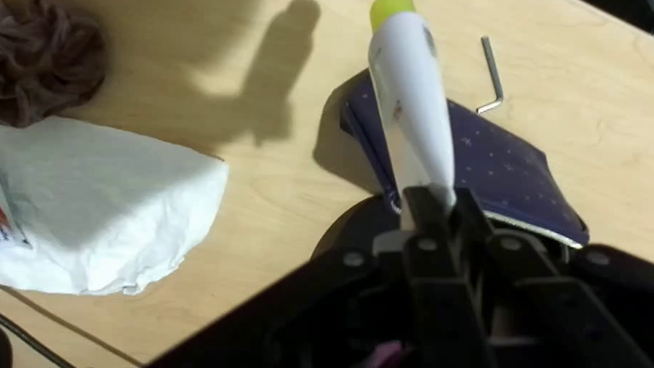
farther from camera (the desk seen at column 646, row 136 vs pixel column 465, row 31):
The desk seen at column 646, row 136
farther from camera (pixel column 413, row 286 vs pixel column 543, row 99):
Pixel column 543, row 99
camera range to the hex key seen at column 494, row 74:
15.4 inches
